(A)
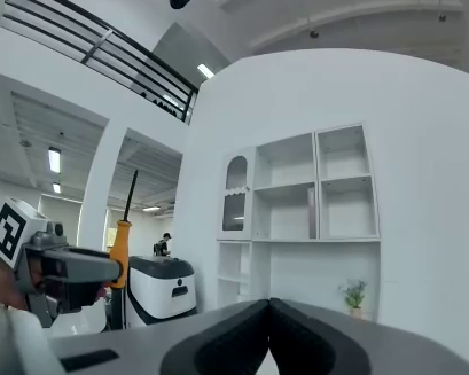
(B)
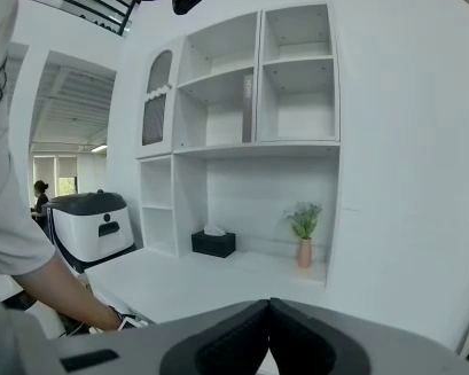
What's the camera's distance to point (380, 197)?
0.582 m.
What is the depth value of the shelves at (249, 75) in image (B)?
0.624 m.
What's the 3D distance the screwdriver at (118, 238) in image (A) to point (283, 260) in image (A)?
1.051 m.
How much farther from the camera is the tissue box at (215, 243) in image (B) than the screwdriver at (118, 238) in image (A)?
0.616 m.
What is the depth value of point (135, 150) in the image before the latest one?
2.563 m.
